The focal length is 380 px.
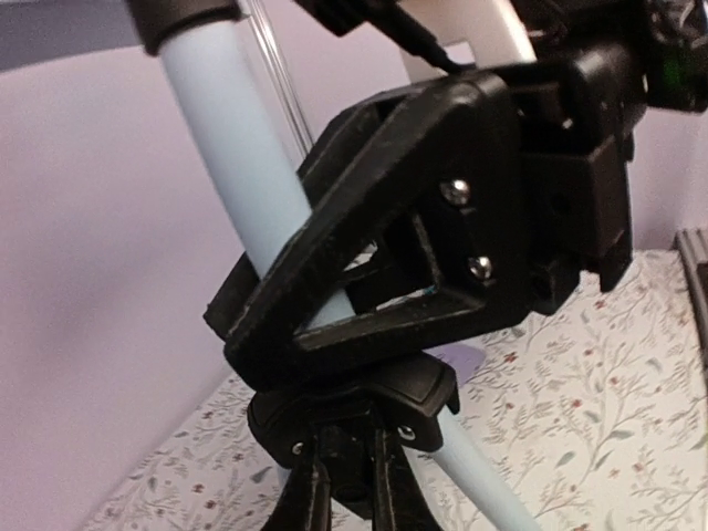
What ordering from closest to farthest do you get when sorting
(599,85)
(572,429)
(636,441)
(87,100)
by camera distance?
(599,85)
(636,441)
(572,429)
(87,100)

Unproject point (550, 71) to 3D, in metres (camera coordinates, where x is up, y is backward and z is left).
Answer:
(0.043, -0.071, -0.046)

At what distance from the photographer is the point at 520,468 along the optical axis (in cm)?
31.7

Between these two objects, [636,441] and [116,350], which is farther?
[116,350]

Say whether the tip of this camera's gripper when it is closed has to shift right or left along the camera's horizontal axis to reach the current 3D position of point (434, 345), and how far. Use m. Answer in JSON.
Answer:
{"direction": "right", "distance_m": 0.021}

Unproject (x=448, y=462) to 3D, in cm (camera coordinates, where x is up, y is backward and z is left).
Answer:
(-5.9, -9.8, -2.9)

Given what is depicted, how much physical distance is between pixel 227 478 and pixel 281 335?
46.6 centimetres

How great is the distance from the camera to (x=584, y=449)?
0.301m

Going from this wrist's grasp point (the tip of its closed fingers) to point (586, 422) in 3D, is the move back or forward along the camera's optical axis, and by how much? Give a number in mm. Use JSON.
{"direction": "forward", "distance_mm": 233}

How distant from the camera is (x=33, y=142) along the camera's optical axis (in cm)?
37.6

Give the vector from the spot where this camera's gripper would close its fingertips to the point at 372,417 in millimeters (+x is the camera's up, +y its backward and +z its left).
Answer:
(12, 3, -5)

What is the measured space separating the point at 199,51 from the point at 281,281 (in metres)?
0.051

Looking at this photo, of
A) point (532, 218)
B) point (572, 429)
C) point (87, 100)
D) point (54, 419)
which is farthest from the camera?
point (87, 100)

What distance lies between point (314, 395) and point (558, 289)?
71 millimetres

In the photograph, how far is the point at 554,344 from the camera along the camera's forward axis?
1.442 ft

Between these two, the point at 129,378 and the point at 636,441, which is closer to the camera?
the point at 636,441

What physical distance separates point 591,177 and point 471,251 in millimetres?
34

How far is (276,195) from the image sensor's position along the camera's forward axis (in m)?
0.079

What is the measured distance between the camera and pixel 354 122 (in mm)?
105

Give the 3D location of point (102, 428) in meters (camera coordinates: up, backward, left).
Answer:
(-0.254, -0.447, 0.375)

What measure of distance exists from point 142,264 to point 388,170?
56.2 cm

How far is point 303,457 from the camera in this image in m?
0.081

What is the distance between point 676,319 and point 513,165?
505mm

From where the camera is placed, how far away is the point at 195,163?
0.607 metres

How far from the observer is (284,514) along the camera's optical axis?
0.060 m

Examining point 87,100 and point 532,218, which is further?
point 87,100

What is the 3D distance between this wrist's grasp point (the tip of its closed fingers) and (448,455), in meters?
0.028
